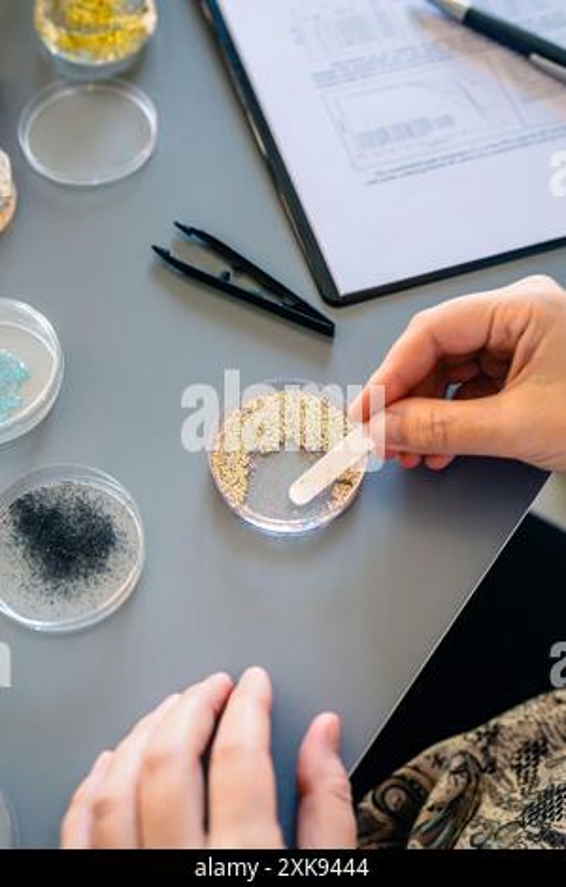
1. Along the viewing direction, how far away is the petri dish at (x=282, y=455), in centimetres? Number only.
84.3
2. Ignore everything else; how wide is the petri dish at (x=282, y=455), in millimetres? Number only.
88
